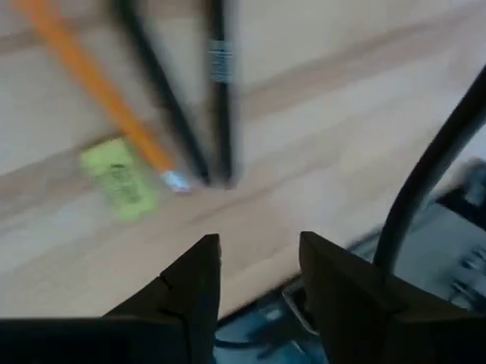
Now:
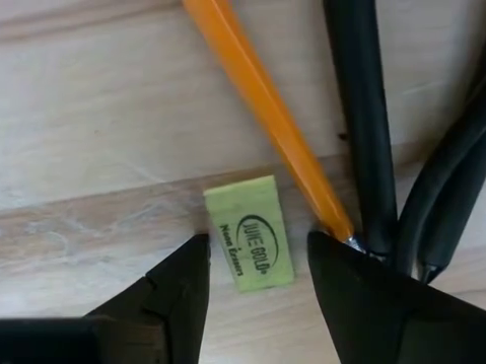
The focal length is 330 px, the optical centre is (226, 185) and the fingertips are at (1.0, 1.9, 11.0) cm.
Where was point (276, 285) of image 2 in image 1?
[145, 210]
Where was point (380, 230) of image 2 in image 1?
[194, 159]
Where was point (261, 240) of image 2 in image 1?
[125, 181]
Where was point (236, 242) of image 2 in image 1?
[110, 185]
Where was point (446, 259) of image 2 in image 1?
[240, 171]
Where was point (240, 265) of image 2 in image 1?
[117, 201]
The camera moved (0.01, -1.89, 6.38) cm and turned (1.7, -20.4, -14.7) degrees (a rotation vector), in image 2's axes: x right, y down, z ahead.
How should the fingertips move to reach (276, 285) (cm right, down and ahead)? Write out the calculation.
Match in image 1: (145, 210)
Lens distortion: small
Corrected for the turn = (145, 210) rotated by (-1.7, 20.4, 14.7) degrees = (258, 213)
Shift in y = 213 - 285 = -72 px
Pixels from centre = 213 - 185 = 28 px
Depth = (focal length * move down - pixels from centre * move ahead) / shift = (330 * (-1.89) - 28 * 6.38) / (-72) = (-623.7 - 178.64) / (-72) = -802.34 / (-72) = 11.1 cm
Right of the camera = (x - centre x) * depth / focal length = (276 - 226) * 11.1 / 330 = 1.7 cm
Down from the camera = (y - centre y) * depth / focal length = (285 - 185) * 11.1 / 330 = 3.4 cm
Offset = (right, down, depth) - fingertips = (1.7, 3.4, 11.1) - (1.0, 1.9, 11.0) = (0.7, 1.5, 0.1) cm
Would the fingertips close on that exact spot? maybe
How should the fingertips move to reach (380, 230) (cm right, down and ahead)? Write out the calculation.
Match in image 1: (194, 159)
Lens distortion: small
Corrected for the turn = (194, 159) rotated by (-1.7, 20.4, 14.7) degrees = (319, 176)
Shift in x = 319 - 380 = -61 px
Pixels from centre = 319 - 226 = 93 px
Depth = (focal length * move right - pixels from centre * move ahead) / shift = (330 * 0.01 - 93 * 6.38) / (-61) = (3.3 - 593.34) / (-61) = -590.04 / (-61) = 9.7 cm
Right of the camera = (x - centre x) * depth / focal length = (380 - 226) * 9.7 / 330 = 4.5 cm
Down from the camera = (y - centre y) * depth / focal length = (230 - 185) * 9.7 / 330 = 1.3 cm
Offset = (right, down, depth) - fingertips = (4.5, 1.3, 9.7) - (1.0, 1.9, 11.0) = (3.5, -0.6, -1.3) cm
Would the fingertips close on that exact spot? maybe
